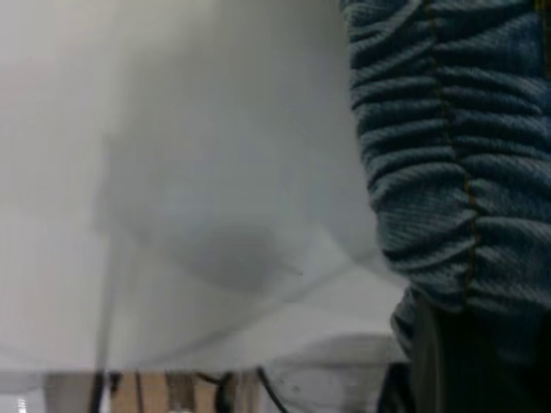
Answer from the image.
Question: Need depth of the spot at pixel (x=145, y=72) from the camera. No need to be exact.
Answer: 0.20 m

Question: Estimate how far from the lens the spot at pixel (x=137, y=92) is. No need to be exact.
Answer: 0.21 m

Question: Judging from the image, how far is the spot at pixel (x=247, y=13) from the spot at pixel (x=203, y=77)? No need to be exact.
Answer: 0.03 m

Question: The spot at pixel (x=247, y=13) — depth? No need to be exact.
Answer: 0.19 m

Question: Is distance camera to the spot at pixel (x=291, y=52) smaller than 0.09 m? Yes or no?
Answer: no

